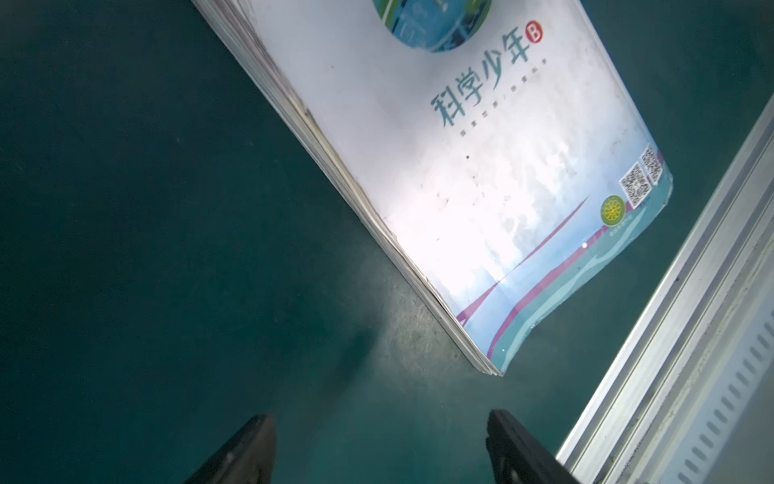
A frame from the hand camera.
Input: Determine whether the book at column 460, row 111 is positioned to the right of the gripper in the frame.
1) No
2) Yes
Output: 2) Yes
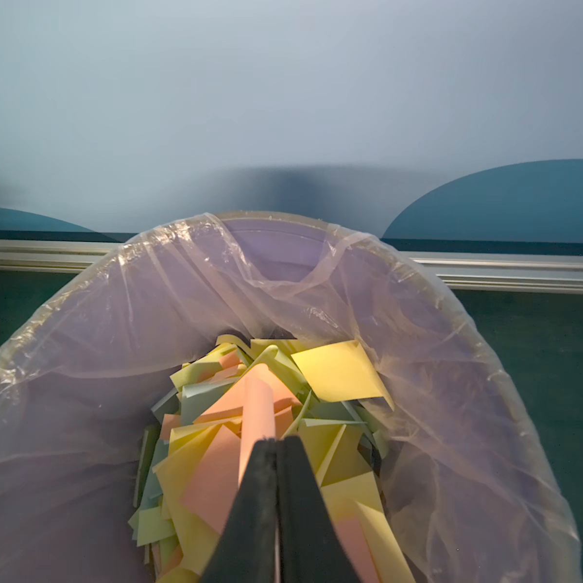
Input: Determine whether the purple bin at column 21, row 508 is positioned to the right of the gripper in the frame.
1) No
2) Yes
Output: 1) No
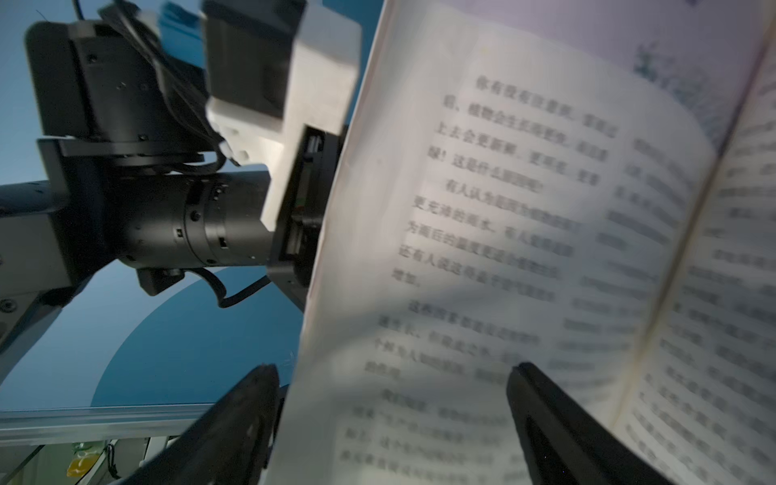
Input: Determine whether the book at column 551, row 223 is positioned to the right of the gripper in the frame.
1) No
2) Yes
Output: 2) Yes
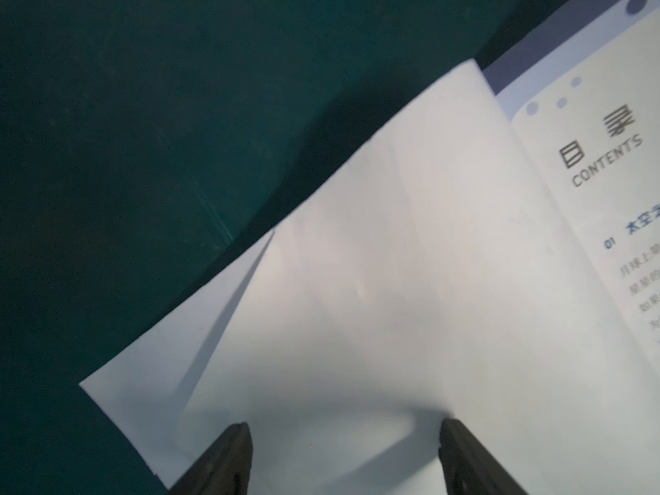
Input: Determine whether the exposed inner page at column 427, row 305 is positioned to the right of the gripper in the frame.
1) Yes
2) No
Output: 1) Yes
